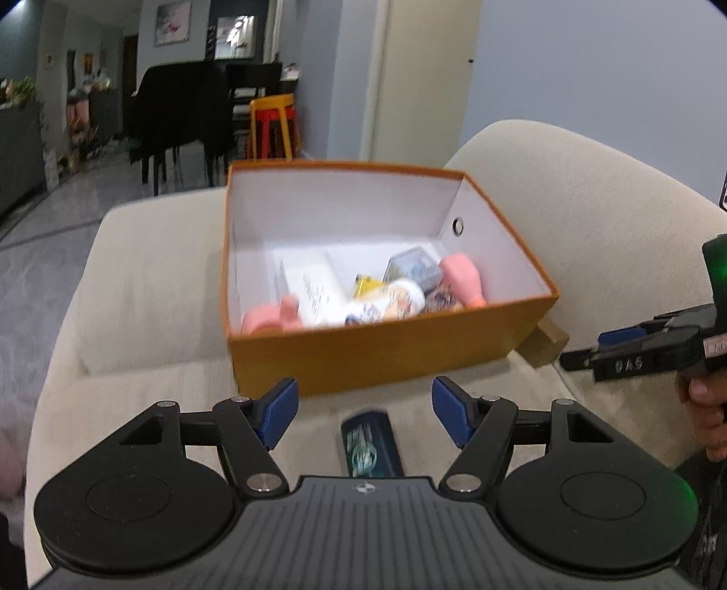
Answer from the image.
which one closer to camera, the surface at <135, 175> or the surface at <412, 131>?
the surface at <412, 131>
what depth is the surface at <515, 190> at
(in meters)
about 0.47 m
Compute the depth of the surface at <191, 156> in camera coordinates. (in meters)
about 2.69 m
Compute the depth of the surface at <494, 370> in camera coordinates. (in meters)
about 0.35 m
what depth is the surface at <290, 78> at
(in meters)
about 2.09 m
